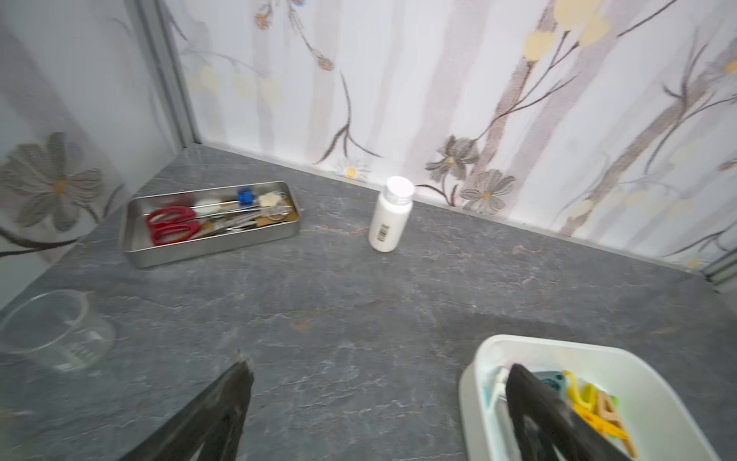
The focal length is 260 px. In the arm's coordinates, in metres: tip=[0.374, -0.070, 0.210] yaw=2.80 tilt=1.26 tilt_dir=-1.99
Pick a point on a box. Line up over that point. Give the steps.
Box: pixel (558, 343)
Where the gripper would land: (320, 449)
Offset right in the image ≈ 0.250 m
Offset up in the image ≈ 0.088 m
Image right, in the arm's axes = (cos(yaw), sin(yaw)) = (cos(2.80), sin(2.80)) = (-0.942, 0.335)
Image up, in the arm's axes = (-sin(yaw), cos(yaw)) = (-0.335, -0.942)
Move = offset right * image right + offset up * image up = 0.250 * (-0.942, 0.335) + 0.088 * (-0.335, -0.942) = (-0.265, 0.001) m
New position = tip + move = (0.374, -0.070) + (-0.265, 0.001) = (0.109, -0.069) m
Distance to move = sqrt((-0.265)^2 + 0.001^2) = 0.265 m
Lined up to begin with (within 0.02 m)? 0.265 >= 0.02, so no
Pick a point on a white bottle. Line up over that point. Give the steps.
White bottle: pixel (390, 215)
Where the gripper would land: (320, 449)
Offset right in the image ≈ 0.055 m
Offset up in the image ≈ 0.228 m
Image right, in the arm's axes = (cos(yaw), sin(yaw)) = (cos(2.80), sin(2.80)) = (-0.942, 0.335)
Image up, in the arm's axes = (-sin(yaw), cos(yaw)) = (-0.335, -0.942)
Move = offset right * image right + offset up * image up = 0.055 * (-0.942, 0.335) + 0.228 * (-0.335, -0.942) = (-0.128, -0.196) m
New position = tip + move = (0.374, -0.070) + (-0.128, -0.196) = (0.246, -0.266) m
Distance to move = sqrt((-0.128)^2 + (-0.196)^2) = 0.234 m
Lined up to begin with (within 0.02 m)? 0.234 >= 0.02, so no
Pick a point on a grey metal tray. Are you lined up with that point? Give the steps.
Grey metal tray: pixel (215, 249)
Where the gripper would land: (320, 449)
Offset right in the image ≈ -0.165 m
Offset up in the image ≈ 0.186 m
Image right, in the arm's axes = (cos(yaw), sin(yaw)) = (cos(2.80), sin(2.80)) = (-0.942, 0.335)
Image up, in the arm's axes = (-sin(yaw), cos(yaw)) = (-0.335, -0.942)
Move = offset right * image right + offset up * image up = -0.165 * (-0.942, 0.335) + 0.186 * (-0.335, -0.942) = (0.093, -0.230) m
New position = tip + move = (0.374, -0.070) + (0.093, -0.230) = (0.467, -0.300) m
Distance to move = sqrt(0.093^2 + (-0.230)^2) = 0.248 m
Lined up (within 0.02 m)? 0.248 >= 0.02, so no
